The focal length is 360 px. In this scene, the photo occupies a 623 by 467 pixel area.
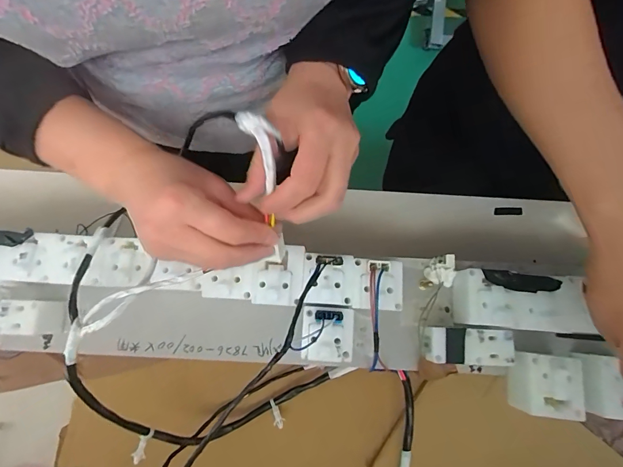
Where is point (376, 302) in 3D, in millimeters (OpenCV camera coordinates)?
(56, 60, 310)

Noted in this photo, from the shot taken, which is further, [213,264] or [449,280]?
[449,280]

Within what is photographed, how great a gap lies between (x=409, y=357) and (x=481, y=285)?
0.096m

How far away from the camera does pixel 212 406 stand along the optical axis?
39.6cm

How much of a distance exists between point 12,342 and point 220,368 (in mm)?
202

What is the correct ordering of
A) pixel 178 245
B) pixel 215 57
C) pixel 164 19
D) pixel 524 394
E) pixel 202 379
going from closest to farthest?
1. pixel 164 19
2. pixel 178 245
3. pixel 215 57
4. pixel 524 394
5. pixel 202 379

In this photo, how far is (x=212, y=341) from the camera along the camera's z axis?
352 millimetres

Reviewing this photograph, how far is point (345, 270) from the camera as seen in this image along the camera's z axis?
32.4 cm

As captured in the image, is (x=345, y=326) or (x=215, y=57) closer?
(x=215, y=57)

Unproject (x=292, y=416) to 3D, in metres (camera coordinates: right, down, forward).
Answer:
(-0.022, 0.219, 0.429)

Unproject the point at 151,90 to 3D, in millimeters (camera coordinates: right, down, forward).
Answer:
(-144, -129, 324)

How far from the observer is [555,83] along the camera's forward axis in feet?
0.761

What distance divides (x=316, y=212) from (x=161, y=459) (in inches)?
14.07

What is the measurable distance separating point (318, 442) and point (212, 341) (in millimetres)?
180

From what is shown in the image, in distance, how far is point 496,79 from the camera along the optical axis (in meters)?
0.287

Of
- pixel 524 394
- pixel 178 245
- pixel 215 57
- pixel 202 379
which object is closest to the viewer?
pixel 178 245

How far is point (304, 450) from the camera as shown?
410 millimetres

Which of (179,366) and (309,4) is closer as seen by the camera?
(309,4)

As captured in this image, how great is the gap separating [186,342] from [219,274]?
82mm

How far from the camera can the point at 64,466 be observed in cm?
38.0

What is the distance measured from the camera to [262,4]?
0.209 m

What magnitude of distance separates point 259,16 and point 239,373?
0.352 metres

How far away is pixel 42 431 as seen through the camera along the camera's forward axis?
43.3cm
